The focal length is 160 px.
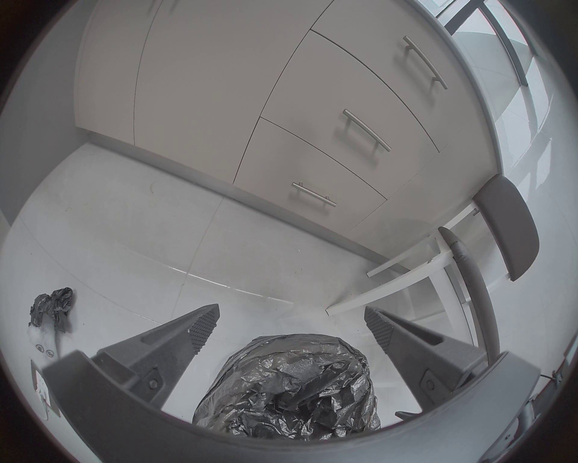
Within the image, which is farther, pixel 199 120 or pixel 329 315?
pixel 329 315

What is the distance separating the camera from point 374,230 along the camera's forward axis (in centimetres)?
57.6

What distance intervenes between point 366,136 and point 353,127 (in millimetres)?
41

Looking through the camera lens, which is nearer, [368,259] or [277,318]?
[277,318]

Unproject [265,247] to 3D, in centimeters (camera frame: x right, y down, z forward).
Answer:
(-8.0, 5.3, 53.2)

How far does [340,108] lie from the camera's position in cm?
28.1

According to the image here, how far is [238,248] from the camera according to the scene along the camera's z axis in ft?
1.568

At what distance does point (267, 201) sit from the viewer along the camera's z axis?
0.577 m

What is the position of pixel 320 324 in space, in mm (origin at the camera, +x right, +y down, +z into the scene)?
(105, 304, 462)

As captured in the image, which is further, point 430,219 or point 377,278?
point 377,278

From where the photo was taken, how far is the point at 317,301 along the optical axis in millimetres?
508

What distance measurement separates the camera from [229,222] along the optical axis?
51.5cm

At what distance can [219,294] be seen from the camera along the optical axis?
0.371m

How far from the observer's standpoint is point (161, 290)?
11.72 inches

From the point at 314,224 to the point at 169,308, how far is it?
571 millimetres

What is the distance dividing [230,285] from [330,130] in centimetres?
47.0

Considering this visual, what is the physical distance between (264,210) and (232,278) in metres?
0.303

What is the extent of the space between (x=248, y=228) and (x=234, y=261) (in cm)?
14.1

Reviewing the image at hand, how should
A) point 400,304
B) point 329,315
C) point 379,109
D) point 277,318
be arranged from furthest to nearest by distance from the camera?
point 400,304 > point 329,315 > point 277,318 > point 379,109

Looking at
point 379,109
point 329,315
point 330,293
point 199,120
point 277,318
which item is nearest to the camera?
point 379,109

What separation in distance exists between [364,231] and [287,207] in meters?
0.325

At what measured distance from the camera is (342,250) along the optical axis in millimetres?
752

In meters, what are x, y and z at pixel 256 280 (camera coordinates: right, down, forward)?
(-0.097, 0.145, 0.446)
